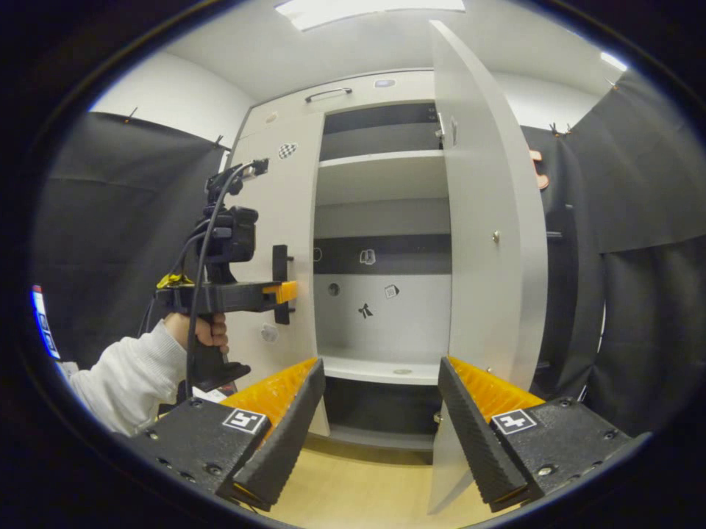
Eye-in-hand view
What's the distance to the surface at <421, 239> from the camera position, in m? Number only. 0.564
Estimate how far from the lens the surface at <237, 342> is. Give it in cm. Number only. 45.6
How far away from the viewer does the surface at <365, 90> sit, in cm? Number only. 38.4
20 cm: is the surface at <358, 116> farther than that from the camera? yes
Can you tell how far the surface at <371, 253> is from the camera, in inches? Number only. 24.0
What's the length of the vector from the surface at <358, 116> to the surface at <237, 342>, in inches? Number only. 24.2
